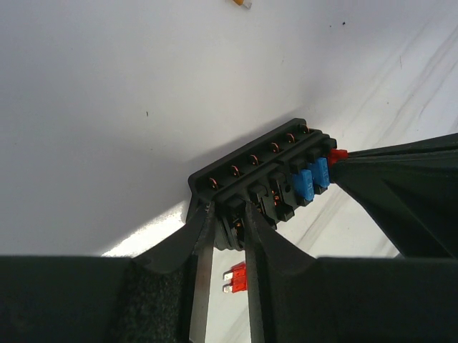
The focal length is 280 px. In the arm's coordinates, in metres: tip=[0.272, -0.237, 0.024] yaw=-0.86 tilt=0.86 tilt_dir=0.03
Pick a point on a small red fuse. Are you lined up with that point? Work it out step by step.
Small red fuse: pixel (236, 275)
Where the gripper would land if it went straight down: (217, 206)
Gap right in the image ≈ 0.026 m
Gap up in the image ≈ -0.060 m
Image right, in the arm's axes = (cos(yaw), sin(yaw)) = (cos(-0.86), sin(-0.86)) = (0.652, -0.758)
Image up, in the arm's axes = (-sin(yaw), cos(yaw)) = (0.758, 0.652)
Move = gap right · image right + gap up · image up = 0.026 · (0.652, -0.758) + (-0.060) · (0.758, 0.652) = (-0.029, -0.059) m
New position = tip + move = (0.272, -0.237) + (-0.029, -0.059) = (0.243, -0.296) m
Distance to move = √((-0.029)² + (-0.059)²) = 0.066 m
Lined up (within 0.02 m)? 0.066 ≥ 0.02, so no
